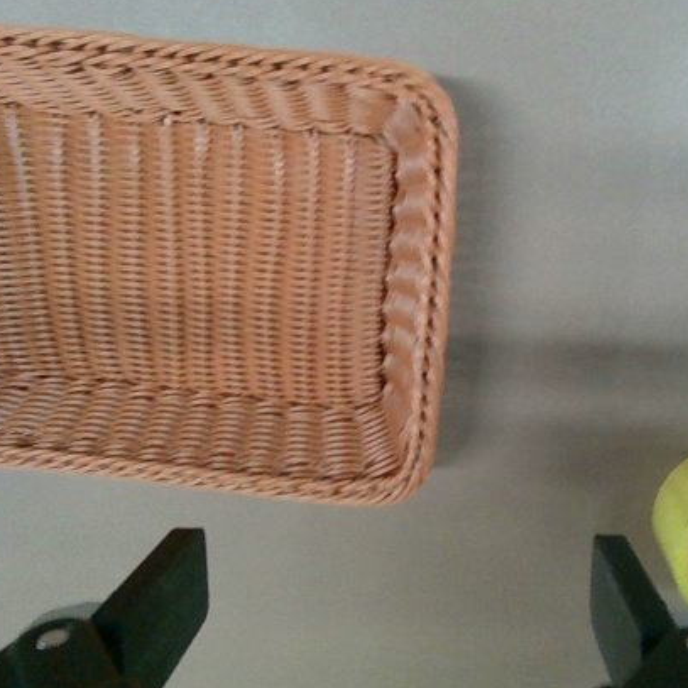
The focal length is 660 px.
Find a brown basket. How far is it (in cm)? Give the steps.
Location: (174, 251)
Edge pixels: (144, 477), (182, 43)
Span in pixels = sqrt((182 - 144)**2 + (477 - 43)**2) = 436 px
Actual span ~ 24.6 cm
Distance = focal length * actual span / span in pixels = 660 * 24.6 / 436 = 37.2 cm
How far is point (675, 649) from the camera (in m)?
0.105
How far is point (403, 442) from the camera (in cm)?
38.9
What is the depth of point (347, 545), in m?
0.472
